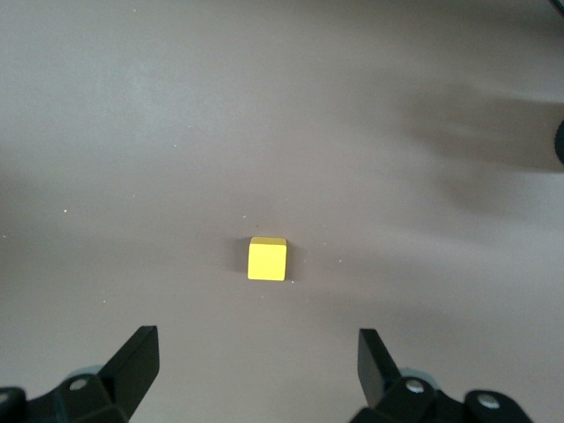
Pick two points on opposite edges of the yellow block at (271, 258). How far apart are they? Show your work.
Actual span ≈ 5.0 cm
Opposite edges: (248, 257), (285, 260)
Span in pixels = √((285 − 248)² + (260 − 257)²) = 37 px
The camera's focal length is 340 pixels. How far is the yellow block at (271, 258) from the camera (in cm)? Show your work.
Distance = focal length × actual span ÷ span in pixels = 340 × 5.0 ÷ 37 = 45.9 cm
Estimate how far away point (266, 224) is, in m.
0.500
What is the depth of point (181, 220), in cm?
50.0
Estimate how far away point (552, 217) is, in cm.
49.5
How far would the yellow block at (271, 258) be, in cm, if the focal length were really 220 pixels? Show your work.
Distance = focal length × actual span ÷ span in pixels = 220 × 5.0 ÷ 37 = 29.7 cm
